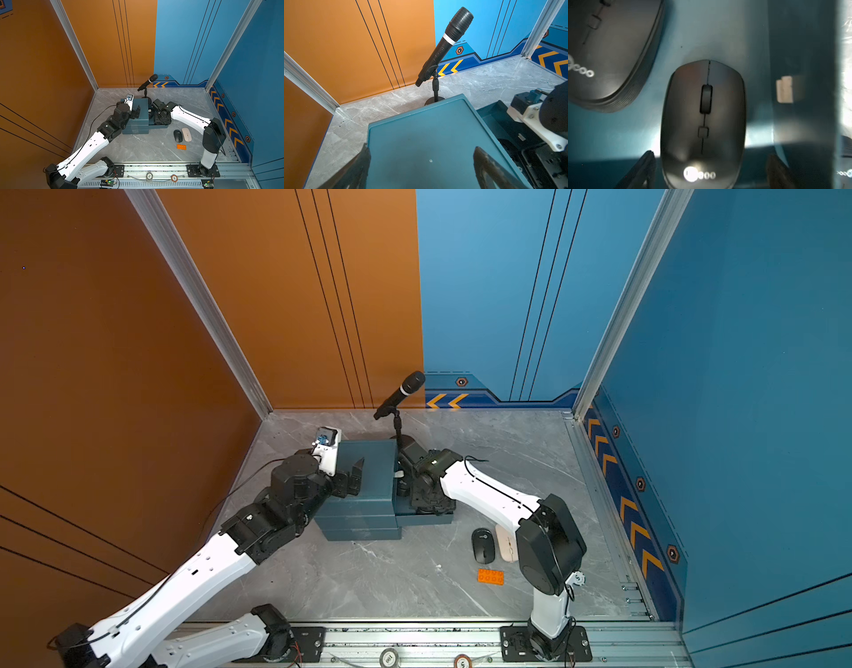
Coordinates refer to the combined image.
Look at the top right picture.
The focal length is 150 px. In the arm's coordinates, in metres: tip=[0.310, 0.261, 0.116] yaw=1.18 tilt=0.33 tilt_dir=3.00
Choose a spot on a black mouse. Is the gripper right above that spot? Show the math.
Black mouse: at (703, 130)
Where the gripper would land: (718, 163)
Gap right in the picture ≈ -0.009 m
Gap up in the picture ≈ 0.022 m
Picture right, in the arm's axes = (cos(yaw), sin(yaw)) = (cos(1.18), sin(1.18)) = (0.381, 0.925)
Picture up, in the arm's axes = (-sin(yaw), cos(yaw)) = (-0.925, 0.381)
Move = gap right × picture right + gap up × picture up = -0.009 × (0.381, 0.925) + 0.022 × (-0.925, 0.381) = (-0.024, 0.000) m
New position = tip + move = (0.310, 0.261) + (-0.024, 0.000) = (0.286, 0.261) m
Distance to move = √((-0.024)² + 0.000²) = 0.024 m
Lined up (within 0.02 m)? 0.024 ≥ 0.02, so no
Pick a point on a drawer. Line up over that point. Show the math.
Drawer: at (716, 19)
Where the gripper would land: (718, 163)
Gap right in the picture ≈ -0.004 m
Gap up in the picture ≈ 0.089 m
Picture right, in the arm's axes = (cos(yaw), sin(yaw)) = (cos(1.18), sin(1.18)) = (0.381, 0.925)
Picture up, in the arm's axes = (-sin(yaw), cos(yaw)) = (-0.925, 0.381)
Move = gap right × picture right + gap up × picture up = -0.004 × (0.381, 0.925) + 0.089 × (-0.925, 0.381) = (-0.084, 0.030) m
New position = tip + move = (0.310, 0.261) + (-0.084, 0.030) = (0.226, 0.291) m
Distance to move = √((-0.084)² + 0.030²) = 0.089 m
Lined up before the move (within 0.02 m)? 0.089 ≥ 0.02, so no
